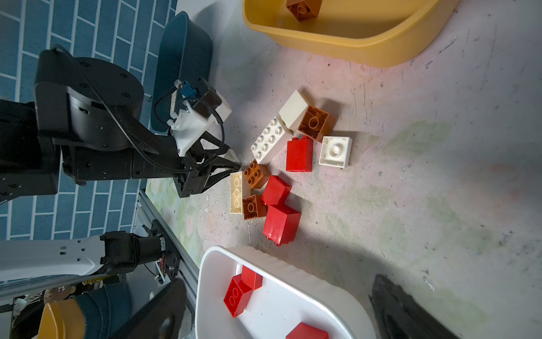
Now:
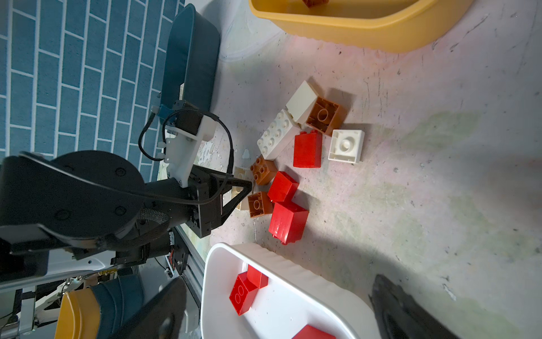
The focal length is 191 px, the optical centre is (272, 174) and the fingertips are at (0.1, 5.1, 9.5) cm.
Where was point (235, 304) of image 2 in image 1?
[230, 307]
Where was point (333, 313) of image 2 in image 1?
[327, 309]
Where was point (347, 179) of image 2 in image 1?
[337, 182]
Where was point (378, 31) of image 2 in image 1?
[364, 49]
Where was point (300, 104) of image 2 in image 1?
[292, 112]
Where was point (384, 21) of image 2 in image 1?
[369, 41]
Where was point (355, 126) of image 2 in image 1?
[343, 133]
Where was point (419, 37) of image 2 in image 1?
[399, 55]
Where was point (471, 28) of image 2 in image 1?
[443, 48]
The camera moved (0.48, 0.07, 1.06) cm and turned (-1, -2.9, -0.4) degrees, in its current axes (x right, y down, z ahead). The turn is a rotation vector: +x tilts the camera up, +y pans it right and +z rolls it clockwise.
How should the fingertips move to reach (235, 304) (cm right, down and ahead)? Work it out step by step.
Match in image 1: (230, 307)
Lens distortion: small
Without the rotation = (230, 307) rotated by (1, 2.9, 0.4) degrees = (240, 301)
Disparity in x = 240 - 235 = 5 px, too small to triangulate
Depth: about 29.8 cm
Right of the camera: about -5.8 cm
Down from the camera: about 18.9 cm
From the fingertips = (right, down, depth) - fingertips = (-5.8, 18.9, 29.8) - (0.1, 5.1, 9.5) = (-5.9, 13.8, 20.3) cm
Between the fingers? no
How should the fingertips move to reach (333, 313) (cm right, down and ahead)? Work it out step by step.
Match in image 1: (327, 309)
Lens distortion: small
Without the rotation = (327, 309) rotated by (1, 2.9, 0.4) degrees = (336, 307)
Disparity in y = 307 - 313 = -6 px, too small to triangulate
Depth: about 15.0 cm
Right of the camera: about 4.8 cm
Down from the camera: about 10.2 cm
From the fingertips = (right, down, depth) - fingertips = (4.8, 10.2, 15.0) - (0.1, 5.1, 9.5) = (4.7, 5.1, 5.5) cm
Between the fingers? no
